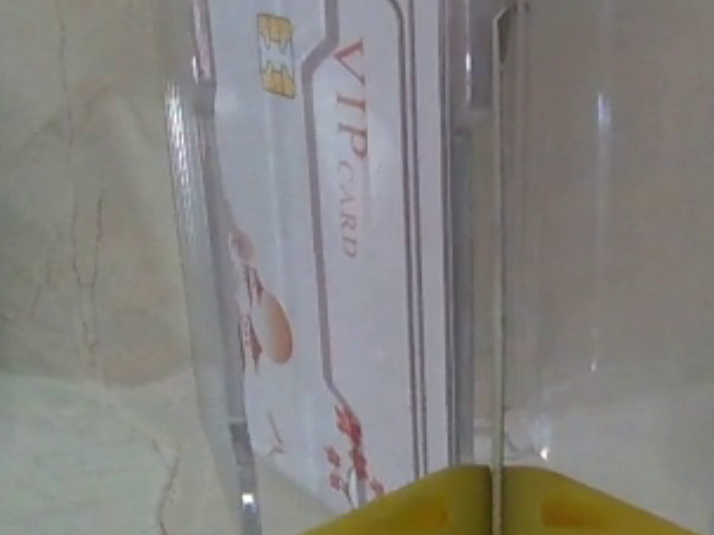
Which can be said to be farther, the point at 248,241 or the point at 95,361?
the point at 95,361

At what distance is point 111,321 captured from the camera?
183mm

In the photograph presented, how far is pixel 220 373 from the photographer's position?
0.185 meters

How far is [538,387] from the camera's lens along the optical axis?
180 mm

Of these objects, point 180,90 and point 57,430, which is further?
point 57,430

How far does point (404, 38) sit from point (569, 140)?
0.197 feet

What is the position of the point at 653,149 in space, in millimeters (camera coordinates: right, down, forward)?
(53, -21, 158)

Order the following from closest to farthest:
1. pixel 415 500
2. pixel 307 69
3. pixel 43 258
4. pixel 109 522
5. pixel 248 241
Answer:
pixel 415 500 < pixel 307 69 < pixel 248 241 < pixel 43 258 < pixel 109 522

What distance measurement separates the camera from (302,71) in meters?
0.122

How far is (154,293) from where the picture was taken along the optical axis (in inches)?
7.06

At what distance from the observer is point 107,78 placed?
0.163m

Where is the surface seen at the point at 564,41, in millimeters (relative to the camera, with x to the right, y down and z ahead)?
(35, -38, 151)

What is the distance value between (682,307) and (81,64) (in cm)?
11.7

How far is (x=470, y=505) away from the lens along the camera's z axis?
8.3 cm

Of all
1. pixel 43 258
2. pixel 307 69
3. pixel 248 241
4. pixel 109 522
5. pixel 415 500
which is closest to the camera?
pixel 415 500

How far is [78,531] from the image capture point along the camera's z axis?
204mm

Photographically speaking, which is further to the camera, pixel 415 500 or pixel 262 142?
pixel 262 142

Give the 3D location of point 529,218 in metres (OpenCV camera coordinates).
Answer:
(0.031, -0.009, 0.164)

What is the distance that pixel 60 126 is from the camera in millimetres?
167

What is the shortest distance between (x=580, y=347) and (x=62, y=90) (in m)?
0.105

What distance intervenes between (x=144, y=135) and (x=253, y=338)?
0.140 ft

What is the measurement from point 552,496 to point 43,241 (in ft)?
0.398
